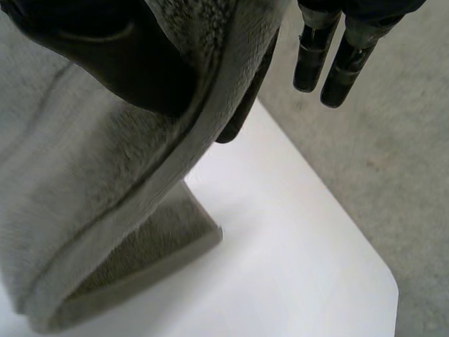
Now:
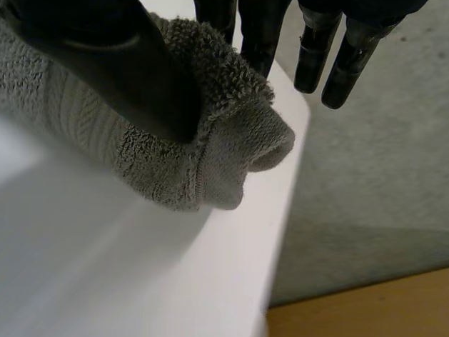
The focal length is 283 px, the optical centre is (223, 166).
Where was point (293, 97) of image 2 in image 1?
[380, 274]
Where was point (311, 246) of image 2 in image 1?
out of view
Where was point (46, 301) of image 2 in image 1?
out of view
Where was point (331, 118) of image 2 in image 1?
[425, 298]
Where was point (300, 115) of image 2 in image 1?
[388, 297]
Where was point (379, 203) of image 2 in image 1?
out of view
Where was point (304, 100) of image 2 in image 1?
[392, 273]
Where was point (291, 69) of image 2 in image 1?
[377, 240]
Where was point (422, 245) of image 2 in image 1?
out of view
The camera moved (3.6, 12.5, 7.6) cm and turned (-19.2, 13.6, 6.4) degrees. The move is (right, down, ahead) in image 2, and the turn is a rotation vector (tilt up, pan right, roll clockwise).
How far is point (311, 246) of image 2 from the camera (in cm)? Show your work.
In image 1: out of view, so can't triangulate
Depth ≈ 87.1 cm
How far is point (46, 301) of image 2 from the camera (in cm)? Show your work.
In image 1: out of view, so can't triangulate
Depth ≈ 15.0 cm
